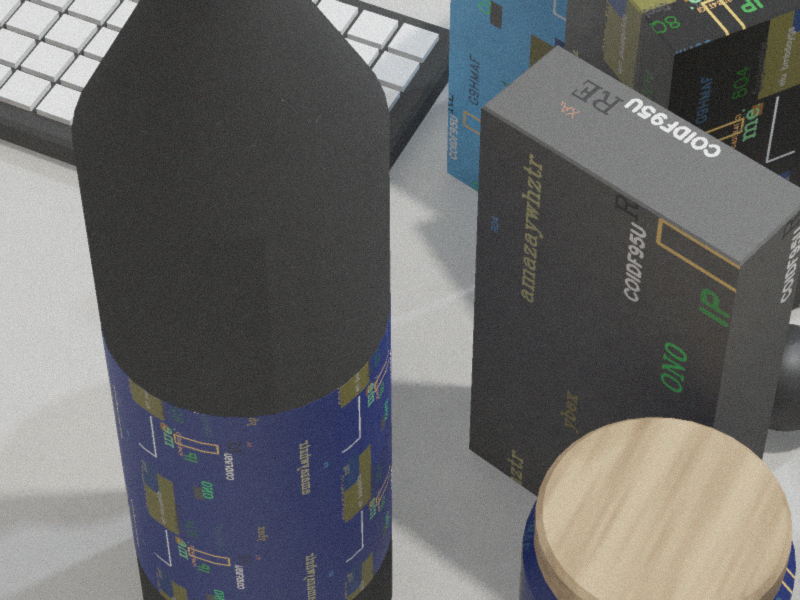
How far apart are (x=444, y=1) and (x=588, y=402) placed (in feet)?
0.955

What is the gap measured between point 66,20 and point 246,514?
344 millimetres

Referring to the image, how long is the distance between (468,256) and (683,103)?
16.8cm

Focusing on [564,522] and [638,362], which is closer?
[564,522]

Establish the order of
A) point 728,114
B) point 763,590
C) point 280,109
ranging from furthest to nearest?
point 728,114 → point 763,590 → point 280,109

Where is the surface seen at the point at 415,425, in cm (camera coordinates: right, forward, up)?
(0.6, 86.7, -4.7)

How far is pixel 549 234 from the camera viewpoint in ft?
2.426

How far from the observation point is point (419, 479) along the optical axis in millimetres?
851

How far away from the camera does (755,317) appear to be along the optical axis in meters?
0.716

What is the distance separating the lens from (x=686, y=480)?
69.5 cm

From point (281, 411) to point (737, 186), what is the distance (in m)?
0.154

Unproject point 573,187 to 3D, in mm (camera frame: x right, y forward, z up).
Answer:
(53, 715, 35)

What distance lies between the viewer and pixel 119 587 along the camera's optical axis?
82.1 centimetres

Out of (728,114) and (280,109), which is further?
(728,114)

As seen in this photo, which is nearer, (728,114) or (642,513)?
(642,513)

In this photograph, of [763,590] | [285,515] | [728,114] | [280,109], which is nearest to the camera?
[280,109]

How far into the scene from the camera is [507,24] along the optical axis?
863 mm

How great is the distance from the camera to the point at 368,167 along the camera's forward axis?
630mm

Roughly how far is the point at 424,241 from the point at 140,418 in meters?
0.254

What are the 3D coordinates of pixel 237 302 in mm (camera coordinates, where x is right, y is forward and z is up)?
(-44, 635, -1)

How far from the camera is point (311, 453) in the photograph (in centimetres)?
69.6

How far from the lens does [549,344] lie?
2.552 feet

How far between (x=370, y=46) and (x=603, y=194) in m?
0.288
